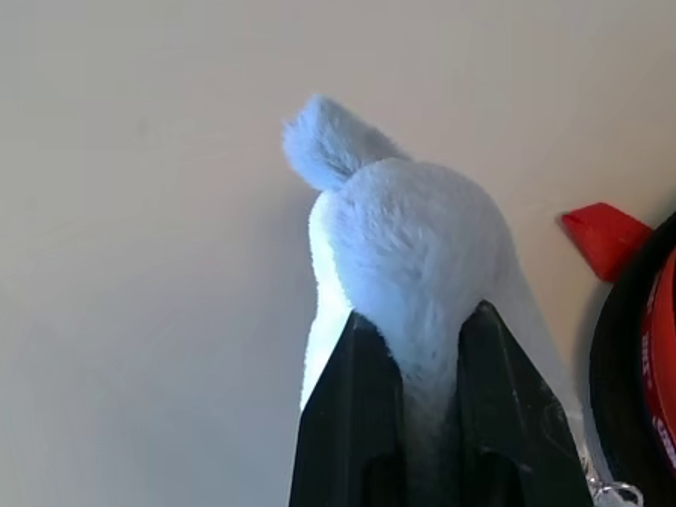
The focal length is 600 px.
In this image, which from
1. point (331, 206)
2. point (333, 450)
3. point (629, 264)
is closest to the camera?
point (333, 450)

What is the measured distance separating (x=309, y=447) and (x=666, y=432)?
0.428 feet

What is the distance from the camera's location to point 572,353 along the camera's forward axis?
18.1cm

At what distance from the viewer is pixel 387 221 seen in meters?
0.113

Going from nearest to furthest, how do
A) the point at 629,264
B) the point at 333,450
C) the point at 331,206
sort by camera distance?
the point at 333,450 < the point at 331,206 < the point at 629,264

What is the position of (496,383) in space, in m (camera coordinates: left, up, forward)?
(-0.024, -0.020, 0.088)

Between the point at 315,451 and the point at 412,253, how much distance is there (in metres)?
0.042

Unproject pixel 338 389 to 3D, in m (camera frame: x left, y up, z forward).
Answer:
(0.000, -0.021, 0.090)

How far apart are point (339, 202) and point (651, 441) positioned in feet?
0.395

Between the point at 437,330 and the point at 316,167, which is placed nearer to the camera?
the point at 437,330

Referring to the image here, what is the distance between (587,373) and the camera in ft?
0.590

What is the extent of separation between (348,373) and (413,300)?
0.059 ft

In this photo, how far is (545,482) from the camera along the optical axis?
7.2cm

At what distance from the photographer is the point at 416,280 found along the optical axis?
0.341 feet

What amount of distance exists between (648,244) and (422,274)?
0.133 metres

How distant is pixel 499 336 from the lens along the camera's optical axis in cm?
9.8

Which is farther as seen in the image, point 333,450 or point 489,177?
point 489,177

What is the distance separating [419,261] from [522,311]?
2.9 centimetres

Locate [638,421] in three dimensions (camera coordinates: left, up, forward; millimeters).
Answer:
(-90, -50, 169)

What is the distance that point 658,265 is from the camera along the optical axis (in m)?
0.194

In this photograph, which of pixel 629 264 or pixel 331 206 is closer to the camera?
pixel 331 206

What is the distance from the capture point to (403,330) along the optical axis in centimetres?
9.9

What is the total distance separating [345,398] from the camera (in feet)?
0.286
